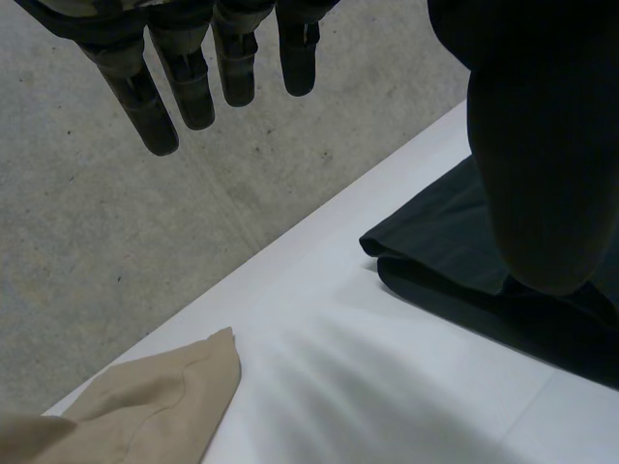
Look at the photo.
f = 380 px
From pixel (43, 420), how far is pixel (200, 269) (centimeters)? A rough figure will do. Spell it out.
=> Thirty-six centimetres
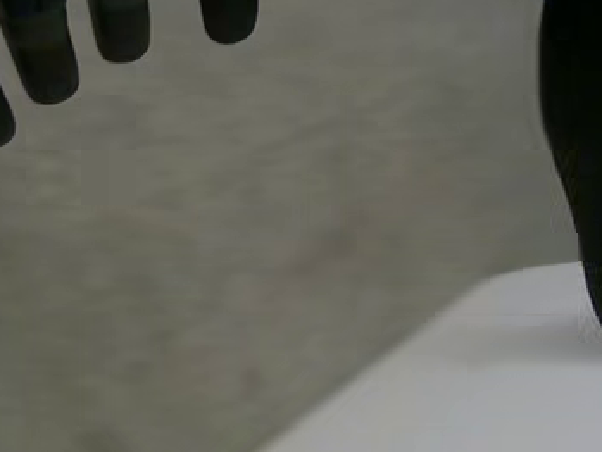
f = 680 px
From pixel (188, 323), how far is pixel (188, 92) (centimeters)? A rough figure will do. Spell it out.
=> Twenty-five centimetres
